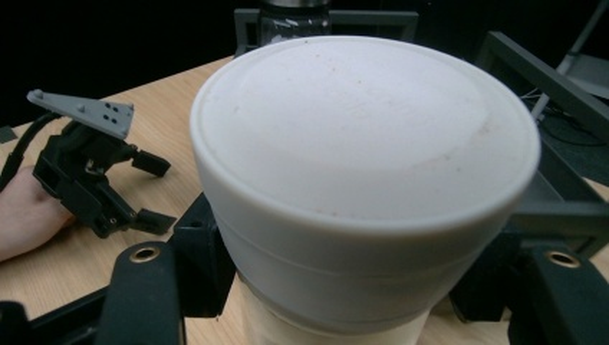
Quick one: depth of the white-lidded jar at (362, 178)? I need it in m. Roughly is fine.
~0.05 m
Between the spot at pixel (555, 122) and the white-lidded jar at (362, 178), how far is it? I need it in m. Roughly is fine.
~2.25 m
Camera-to-spot at pixel (108, 250) range? I need it in m. Roughly is fine.
~0.31 m
